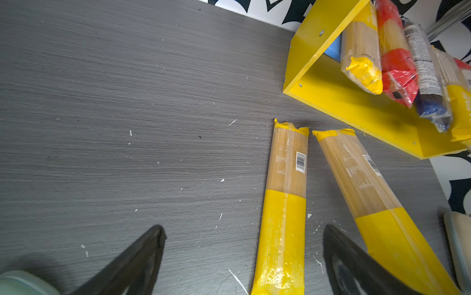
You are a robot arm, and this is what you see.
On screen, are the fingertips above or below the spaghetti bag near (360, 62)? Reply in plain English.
The fingertips appear below the spaghetti bag near (360, 62) in the image.
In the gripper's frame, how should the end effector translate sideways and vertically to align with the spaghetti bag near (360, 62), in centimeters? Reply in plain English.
Aligning the claw with the spaghetti bag near (360, 62) in the end effector's frame takes 19.3 cm right and 7.5 cm up.
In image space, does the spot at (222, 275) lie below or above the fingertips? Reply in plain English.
In the photo, the spot at (222, 275) is below the fingertips.
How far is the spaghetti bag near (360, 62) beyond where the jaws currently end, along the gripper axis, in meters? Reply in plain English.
To be level with the spaghetti bag near (360, 62), the gripper must still advance 0.223 m.
